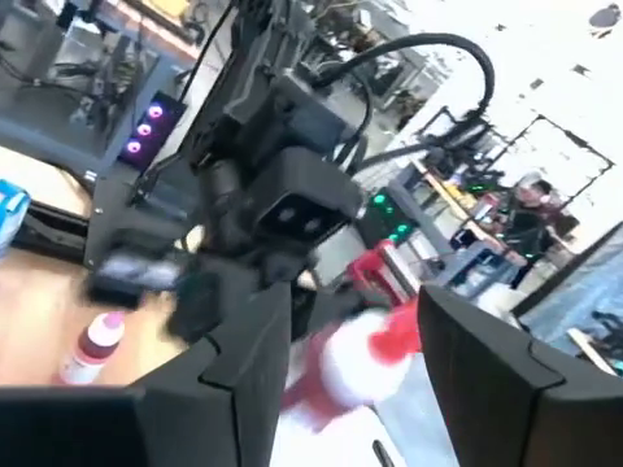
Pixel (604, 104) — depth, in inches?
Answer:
148.4 inches
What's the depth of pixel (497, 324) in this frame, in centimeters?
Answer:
8.0 centimeters
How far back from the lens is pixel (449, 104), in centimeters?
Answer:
447.5 centimeters
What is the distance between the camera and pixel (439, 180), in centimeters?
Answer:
374.8 centimeters
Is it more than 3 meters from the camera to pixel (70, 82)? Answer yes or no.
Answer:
no
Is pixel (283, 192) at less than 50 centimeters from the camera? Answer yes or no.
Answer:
yes
